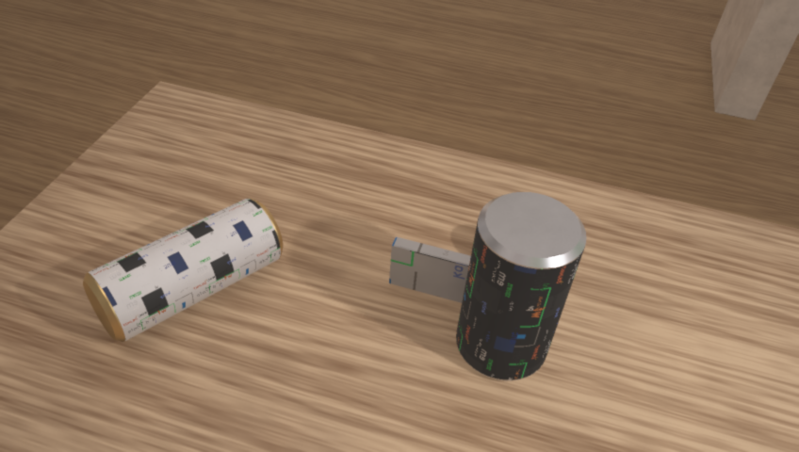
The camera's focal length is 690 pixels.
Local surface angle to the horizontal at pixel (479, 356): 90 deg
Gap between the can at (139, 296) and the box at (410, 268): 8.3cm
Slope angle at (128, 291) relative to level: 37 deg
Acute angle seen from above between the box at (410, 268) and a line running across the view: 17 deg
